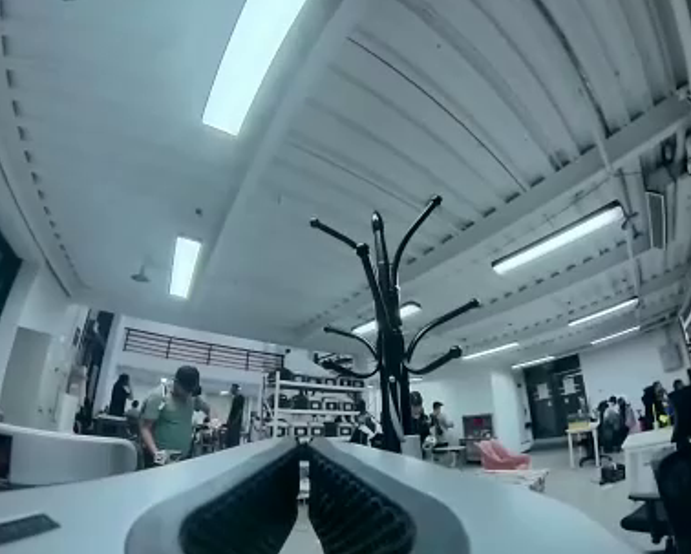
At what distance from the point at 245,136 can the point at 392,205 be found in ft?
4.182

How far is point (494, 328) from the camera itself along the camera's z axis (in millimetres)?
4590

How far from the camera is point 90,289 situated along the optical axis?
3.187 m

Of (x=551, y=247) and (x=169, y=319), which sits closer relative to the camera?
(x=551, y=247)

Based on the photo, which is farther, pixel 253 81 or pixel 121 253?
pixel 121 253

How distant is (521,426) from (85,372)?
25.316 ft

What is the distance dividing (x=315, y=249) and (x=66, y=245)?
3027 millimetres

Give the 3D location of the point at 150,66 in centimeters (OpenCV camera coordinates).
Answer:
(-104.6, -124.3, 114.4)

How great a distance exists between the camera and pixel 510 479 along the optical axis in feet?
5.323

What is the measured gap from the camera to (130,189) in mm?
1863

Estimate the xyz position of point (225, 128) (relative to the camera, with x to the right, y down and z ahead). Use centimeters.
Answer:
(-57.2, -75.4, 122.0)

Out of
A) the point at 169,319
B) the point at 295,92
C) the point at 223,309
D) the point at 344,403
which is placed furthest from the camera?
the point at 344,403

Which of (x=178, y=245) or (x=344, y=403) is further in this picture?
(x=344, y=403)

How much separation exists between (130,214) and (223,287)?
5.241 ft

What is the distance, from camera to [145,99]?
4.261 ft

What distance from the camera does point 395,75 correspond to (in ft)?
4.610

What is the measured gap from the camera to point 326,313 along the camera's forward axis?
420.8cm

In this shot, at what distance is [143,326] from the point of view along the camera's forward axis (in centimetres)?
360.6

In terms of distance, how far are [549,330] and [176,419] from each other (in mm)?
5495

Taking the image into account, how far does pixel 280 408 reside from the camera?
3880 millimetres

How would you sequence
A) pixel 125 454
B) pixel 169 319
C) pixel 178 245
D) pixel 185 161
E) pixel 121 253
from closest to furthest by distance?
1. pixel 125 454
2. pixel 185 161
3. pixel 178 245
4. pixel 121 253
5. pixel 169 319

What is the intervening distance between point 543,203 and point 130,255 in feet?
13.555

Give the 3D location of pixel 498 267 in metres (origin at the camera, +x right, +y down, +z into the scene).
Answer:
(1.423, -0.100, 2.482)
